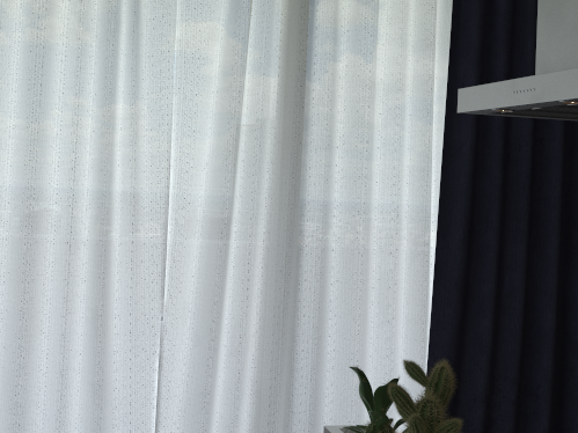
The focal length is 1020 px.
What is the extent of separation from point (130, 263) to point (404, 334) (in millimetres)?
995

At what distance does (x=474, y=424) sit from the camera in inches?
142

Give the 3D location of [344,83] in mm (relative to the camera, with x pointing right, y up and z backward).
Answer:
(195, 464, -3555)

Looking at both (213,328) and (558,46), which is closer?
(558,46)

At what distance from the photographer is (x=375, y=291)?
3613mm

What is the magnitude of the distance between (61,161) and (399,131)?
45.2 inches

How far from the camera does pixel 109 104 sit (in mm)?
3282

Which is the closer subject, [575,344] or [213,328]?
[213,328]

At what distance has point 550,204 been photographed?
3.63 m

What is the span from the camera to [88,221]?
336 cm

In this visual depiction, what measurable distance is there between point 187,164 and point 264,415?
0.87m

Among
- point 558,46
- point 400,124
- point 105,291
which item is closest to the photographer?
point 558,46

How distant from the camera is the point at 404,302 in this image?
3631mm

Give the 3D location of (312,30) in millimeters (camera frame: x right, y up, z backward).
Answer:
(79, 637, -3464)

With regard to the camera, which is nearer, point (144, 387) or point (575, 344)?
point (144, 387)

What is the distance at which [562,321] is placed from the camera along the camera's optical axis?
12.2 feet

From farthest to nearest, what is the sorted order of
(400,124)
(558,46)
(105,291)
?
(400,124) > (105,291) > (558,46)

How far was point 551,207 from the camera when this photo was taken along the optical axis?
363 cm

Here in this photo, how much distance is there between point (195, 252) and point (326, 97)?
27.1 inches

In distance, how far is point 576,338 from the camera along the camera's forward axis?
3676 millimetres

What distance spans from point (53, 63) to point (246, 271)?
936 millimetres

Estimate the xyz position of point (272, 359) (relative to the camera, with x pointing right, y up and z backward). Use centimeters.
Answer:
(-5, -47, -348)

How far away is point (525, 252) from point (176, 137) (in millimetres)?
1281
